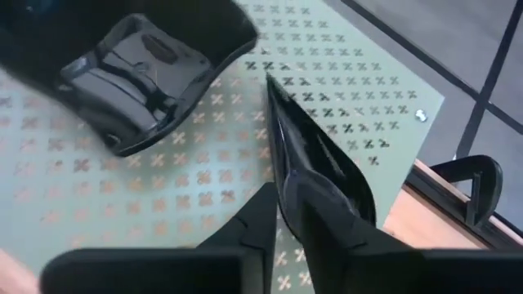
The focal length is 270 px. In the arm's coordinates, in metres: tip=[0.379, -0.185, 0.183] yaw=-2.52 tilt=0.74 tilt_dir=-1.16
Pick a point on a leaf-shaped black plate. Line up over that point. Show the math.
Leaf-shaped black plate: at (315, 159)
Going straight down, the gripper lands at: (281, 200)
Error right in the image ≈ 0.015 m
Error up in the image ≈ 0.020 m
Image right, in the arm's axes = (cos(yaw), sin(yaw)) = (cos(-2.52), sin(-2.52)) = (-0.813, -0.582)
Image up, in the arm's axes = (-sin(yaw), cos(yaw)) = (0.582, -0.813)
Move = error right × image right + error up × image up = 0.015 × (-0.813, -0.582) + 0.020 × (0.582, -0.813) = (-0.001, -0.025) m
New position = tip + move = (0.379, -0.185) + (-0.001, -0.025) = (0.378, -0.210) m
Distance to move = √((-0.001)² + (-0.025)²) = 0.025 m
Lined up before the move (within 0.02 m)? 0.025 ≥ 0.02, so no
